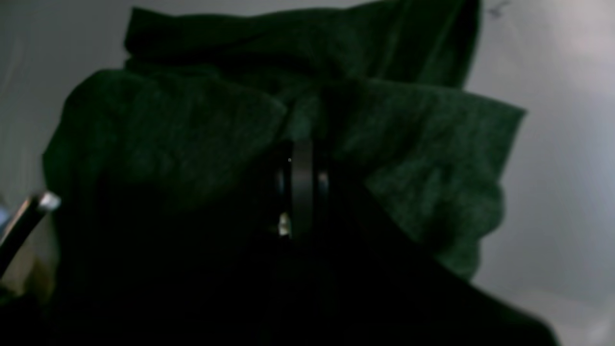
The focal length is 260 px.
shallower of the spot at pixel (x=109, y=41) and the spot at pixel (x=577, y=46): The spot at pixel (x=577, y=46).
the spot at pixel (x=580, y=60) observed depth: 10.6 cm.
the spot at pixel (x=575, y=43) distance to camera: 10.6 cm.
